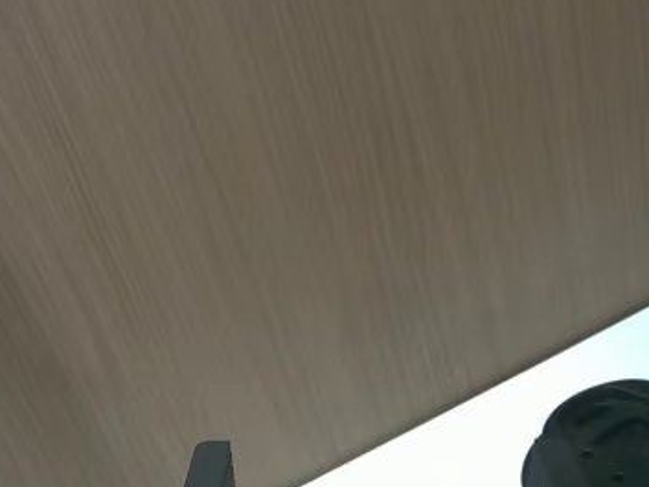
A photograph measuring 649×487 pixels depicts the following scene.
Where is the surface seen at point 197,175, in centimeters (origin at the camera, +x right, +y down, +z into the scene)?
(-6.7, -3.5, 39.4)

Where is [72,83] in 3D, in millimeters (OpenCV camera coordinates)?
(-121, -76, 362)

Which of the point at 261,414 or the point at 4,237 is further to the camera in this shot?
the point at 261,414

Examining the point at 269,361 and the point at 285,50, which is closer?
the point at 285,50

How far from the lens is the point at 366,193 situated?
435 millimetres

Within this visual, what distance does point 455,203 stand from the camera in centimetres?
46.1

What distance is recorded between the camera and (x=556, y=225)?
497mm

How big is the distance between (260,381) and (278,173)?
12.4 cm

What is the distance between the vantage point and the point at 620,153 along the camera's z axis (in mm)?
506

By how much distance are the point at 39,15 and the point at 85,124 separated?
0.05 m

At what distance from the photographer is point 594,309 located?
529 mm

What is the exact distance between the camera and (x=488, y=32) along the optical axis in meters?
0.45

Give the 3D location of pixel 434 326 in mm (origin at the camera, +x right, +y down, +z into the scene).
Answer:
(73, 55, 475)

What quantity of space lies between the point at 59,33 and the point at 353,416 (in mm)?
277

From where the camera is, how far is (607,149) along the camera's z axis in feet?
1.64

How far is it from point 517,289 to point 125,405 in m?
0.27

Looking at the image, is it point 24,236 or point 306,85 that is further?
point 306,85

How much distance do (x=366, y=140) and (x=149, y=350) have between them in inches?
6.77

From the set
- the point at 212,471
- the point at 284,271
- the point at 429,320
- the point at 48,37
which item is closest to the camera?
the point at 212,471

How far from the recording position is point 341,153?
0.42 meters

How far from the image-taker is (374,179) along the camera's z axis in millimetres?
435

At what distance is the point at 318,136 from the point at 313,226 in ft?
0.17

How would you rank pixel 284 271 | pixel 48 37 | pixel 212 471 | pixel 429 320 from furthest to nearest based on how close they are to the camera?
1. pixel 429 320
2. pixel 284 271
3. pixel 48 37
4. pixel 212 471
